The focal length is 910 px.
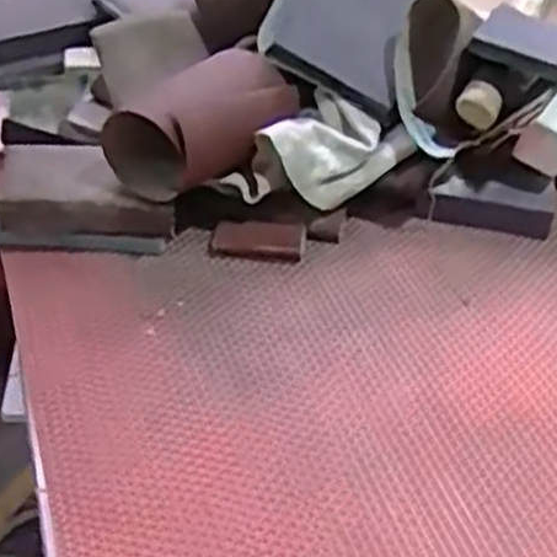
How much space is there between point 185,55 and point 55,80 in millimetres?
125

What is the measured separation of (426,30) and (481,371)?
0.244m

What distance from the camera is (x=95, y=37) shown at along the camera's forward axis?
0.672 metres

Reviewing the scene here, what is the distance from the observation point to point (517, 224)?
643 millimetres

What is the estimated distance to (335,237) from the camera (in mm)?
634

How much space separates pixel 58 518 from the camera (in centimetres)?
45.9

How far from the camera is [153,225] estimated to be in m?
0.602

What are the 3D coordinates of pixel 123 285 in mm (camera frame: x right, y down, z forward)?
(-101, 5, 589)

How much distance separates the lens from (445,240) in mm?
638

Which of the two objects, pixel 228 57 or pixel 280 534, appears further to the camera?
pixel 228 57

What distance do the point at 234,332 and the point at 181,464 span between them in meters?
0.098

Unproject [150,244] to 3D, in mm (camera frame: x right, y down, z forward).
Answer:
(-86, -23, 608)

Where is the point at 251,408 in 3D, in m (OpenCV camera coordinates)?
(-0.016, 0.074, 0.519)

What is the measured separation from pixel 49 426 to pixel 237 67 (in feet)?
0.907

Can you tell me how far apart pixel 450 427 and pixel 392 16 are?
0.336m

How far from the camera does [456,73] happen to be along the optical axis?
63.4cm

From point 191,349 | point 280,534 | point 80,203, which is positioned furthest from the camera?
point 80,203

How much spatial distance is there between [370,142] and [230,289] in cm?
14.8

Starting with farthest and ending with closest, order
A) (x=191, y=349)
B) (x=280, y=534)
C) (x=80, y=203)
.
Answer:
(x=80, y=203) → (x=191, y=349) → (x=280, y=534)

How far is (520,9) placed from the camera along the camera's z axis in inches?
28.56

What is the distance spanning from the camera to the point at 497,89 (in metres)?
0.633

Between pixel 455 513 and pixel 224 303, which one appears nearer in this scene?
pixel 455 513

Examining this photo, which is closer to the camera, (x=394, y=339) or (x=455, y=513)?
(x=455, y=513)
